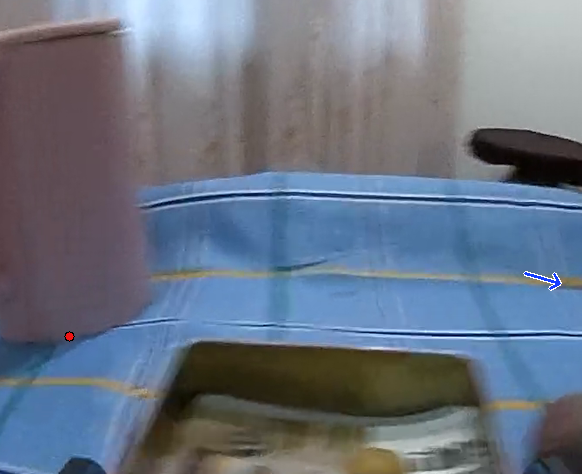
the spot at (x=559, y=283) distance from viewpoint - 16.1 in
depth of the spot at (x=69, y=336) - 13.5 in
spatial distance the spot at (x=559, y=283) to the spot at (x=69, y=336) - 15.3 in
